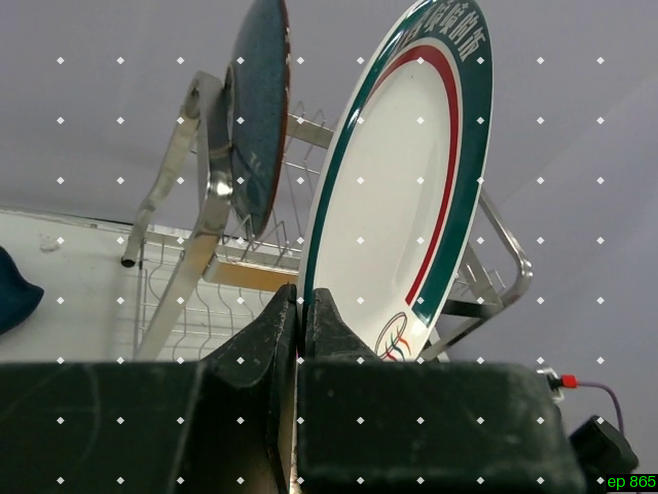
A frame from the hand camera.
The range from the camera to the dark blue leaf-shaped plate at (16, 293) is 53.4 centimeters.
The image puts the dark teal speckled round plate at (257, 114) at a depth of 28.3 centimeters.
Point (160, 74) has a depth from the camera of 54.9 centimeters.
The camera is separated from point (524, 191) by 91.6 centimeters.
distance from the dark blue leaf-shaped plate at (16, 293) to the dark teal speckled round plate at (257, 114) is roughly 46.8 centimeters
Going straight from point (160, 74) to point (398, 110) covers 47.9 centimeters.
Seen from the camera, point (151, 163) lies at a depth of 66.3 centimeters.
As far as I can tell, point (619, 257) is 74.7 centimeters from the camera.
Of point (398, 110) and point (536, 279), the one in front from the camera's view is point (398, 110).
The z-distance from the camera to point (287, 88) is 26.6 centimeters.
